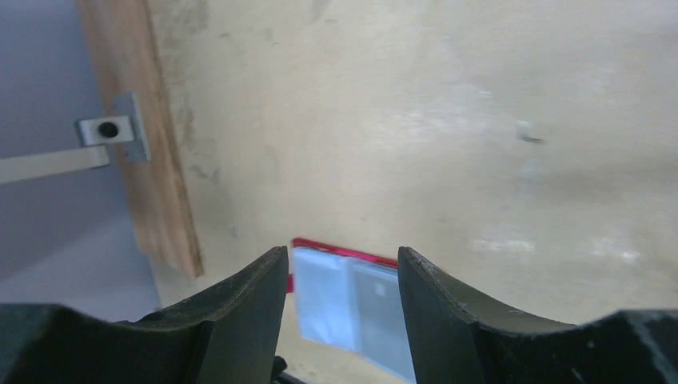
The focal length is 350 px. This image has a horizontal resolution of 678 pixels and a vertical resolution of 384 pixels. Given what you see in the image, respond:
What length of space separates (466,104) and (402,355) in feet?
0.644

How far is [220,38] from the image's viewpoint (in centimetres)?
34.7

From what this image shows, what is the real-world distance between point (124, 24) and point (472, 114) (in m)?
0.481

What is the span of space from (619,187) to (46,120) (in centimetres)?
75.2

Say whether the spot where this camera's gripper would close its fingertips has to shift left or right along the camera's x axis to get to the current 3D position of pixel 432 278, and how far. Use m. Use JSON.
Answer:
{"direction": "right", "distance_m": 0.027}

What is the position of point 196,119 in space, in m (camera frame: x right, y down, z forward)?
(-0.179, -0.093, 0.416)

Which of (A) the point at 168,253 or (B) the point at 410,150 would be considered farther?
(A) the point at 168,253

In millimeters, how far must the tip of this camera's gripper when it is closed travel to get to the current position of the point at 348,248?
155

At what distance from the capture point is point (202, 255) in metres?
0.497

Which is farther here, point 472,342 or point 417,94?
point 417,94

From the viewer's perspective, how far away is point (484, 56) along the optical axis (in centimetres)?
19.4

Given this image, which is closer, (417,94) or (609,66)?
(609,66)

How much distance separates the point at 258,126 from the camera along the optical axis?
0.341 m

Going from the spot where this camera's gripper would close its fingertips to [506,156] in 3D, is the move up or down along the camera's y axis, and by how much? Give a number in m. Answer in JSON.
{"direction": "up", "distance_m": 0.049}

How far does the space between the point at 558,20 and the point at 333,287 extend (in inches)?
9.86

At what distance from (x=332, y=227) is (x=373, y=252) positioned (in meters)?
0.046

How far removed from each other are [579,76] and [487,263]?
0.387 feet

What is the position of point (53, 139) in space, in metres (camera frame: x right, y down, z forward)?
(-0.489, -0.096, 0.573)

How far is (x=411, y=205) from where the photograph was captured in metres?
0.250

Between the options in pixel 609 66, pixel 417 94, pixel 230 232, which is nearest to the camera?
pixel 609 66

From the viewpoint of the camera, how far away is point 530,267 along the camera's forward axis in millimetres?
206

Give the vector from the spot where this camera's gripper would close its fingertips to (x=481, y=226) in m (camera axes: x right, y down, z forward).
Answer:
(0.088, -0.008, 0.071)

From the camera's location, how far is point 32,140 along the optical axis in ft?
1.822

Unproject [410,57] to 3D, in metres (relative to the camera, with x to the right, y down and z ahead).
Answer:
(0.042, -0.090, 0.223)

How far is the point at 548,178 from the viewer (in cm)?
18.8

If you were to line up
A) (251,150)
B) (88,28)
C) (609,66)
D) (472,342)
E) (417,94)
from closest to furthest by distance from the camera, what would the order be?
(472,342)
(609,66)
(417,94)
(251,150)
(88,28)

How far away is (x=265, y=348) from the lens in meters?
0.105
